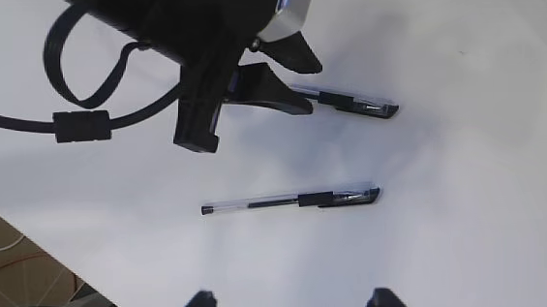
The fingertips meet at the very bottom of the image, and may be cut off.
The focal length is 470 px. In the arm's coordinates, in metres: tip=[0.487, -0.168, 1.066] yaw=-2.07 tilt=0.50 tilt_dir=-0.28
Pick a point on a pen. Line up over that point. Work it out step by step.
Pen: at (359, 197)
Going straight down, the gripper lands at: (321, 253)
Error right in the picture ≈ 0.032 m
Error up in the picture ≈ 0.047 m
Picture right, in the arm's axes = (cos(yaw), sin(yaw)) = (cos(-2.07), sin(-2.07)) = (-0.479, -0.878)
Picture up, in the arm's axes = (-sin(yaw), cos(yaw)) = (0.878, -0.479)
Move = error right × picture right + error up × picture up = 0.032 × (-0.479, -0.878) + 0.047 × (0.878, -0.479) = (0.026, -0.051) m
Goal = tip + move = (0.487, -0.168) + (0.026, -0.051) = (0.513, -0.219) m
Length of the move = √(0.026² + (-0.051)²) = 0.057 m
Lined up to begin with (within 0.02 m)? 0.057 ≥ 0.02, so no
